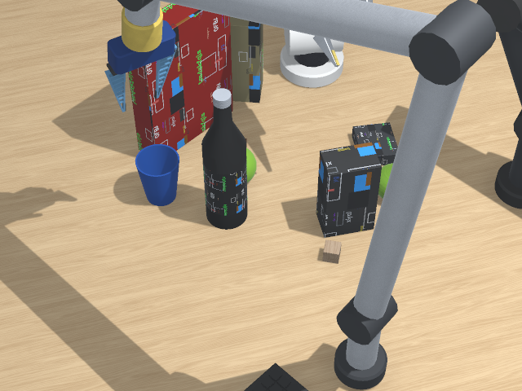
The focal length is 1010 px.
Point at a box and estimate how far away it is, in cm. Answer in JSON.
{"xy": [347, 189], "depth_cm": 173.1}
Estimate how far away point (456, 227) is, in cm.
183.6
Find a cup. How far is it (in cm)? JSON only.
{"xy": [156, 165], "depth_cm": 187.1}
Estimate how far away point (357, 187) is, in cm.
173.3
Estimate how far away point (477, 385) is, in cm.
162.4
